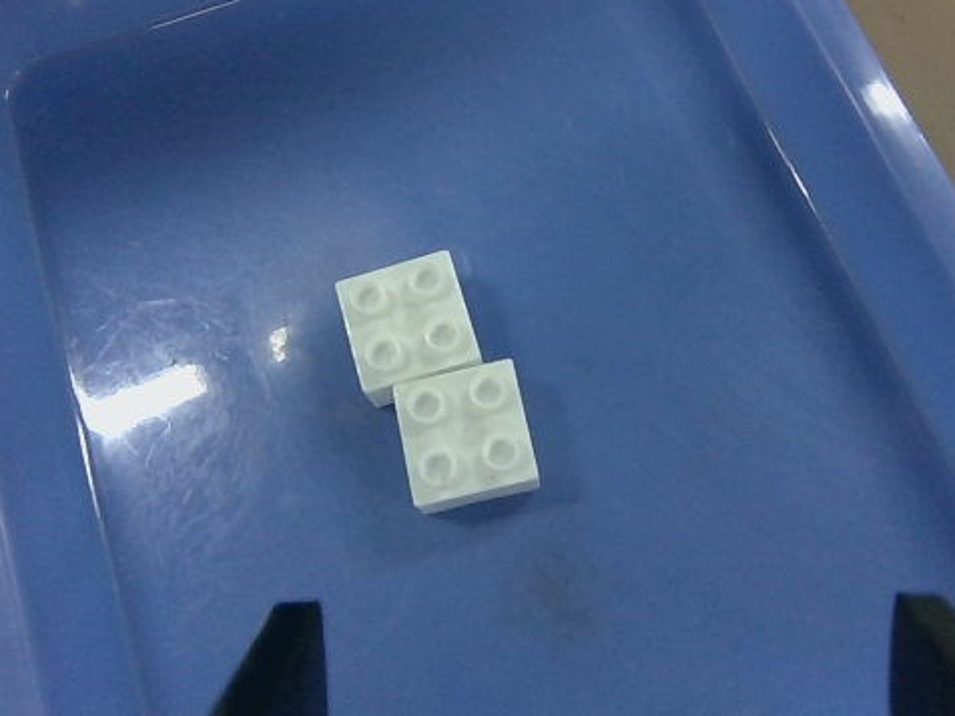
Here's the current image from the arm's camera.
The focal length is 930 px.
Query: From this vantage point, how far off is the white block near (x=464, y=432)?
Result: approx. 25.6 cm
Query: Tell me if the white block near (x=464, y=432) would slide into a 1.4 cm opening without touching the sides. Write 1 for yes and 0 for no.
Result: 0
